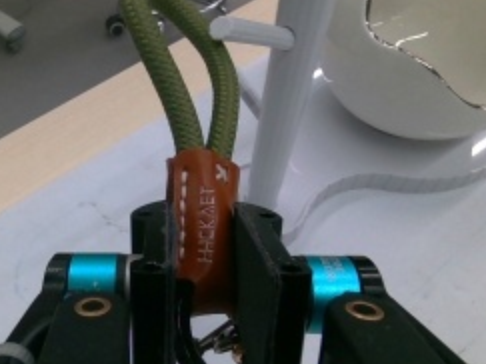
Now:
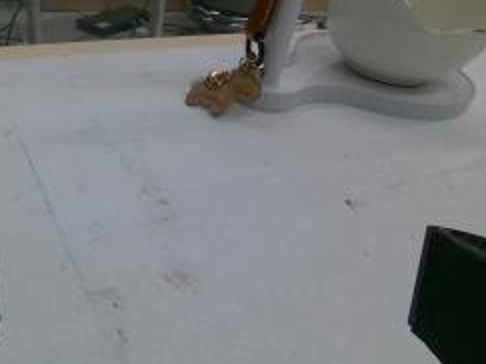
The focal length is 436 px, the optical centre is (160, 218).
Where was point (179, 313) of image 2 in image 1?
out of view
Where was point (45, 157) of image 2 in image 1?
out of view
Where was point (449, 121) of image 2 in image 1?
out of view
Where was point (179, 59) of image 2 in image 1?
[137, 161]
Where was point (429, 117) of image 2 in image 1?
[471, 180]
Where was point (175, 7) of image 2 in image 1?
out of view
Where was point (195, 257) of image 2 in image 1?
out of view
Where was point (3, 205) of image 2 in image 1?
out of view
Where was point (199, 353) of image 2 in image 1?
out of view
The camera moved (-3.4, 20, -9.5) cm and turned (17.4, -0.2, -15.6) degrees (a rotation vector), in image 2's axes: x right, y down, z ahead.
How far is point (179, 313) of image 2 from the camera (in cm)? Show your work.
Match in image 1: out of view, so can't triangulate
Depth by eye ~ 19.2 cm
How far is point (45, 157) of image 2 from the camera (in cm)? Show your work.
Match in image 1: out of view, so can't triangulate
Depth by eye ~ 26.9 cm
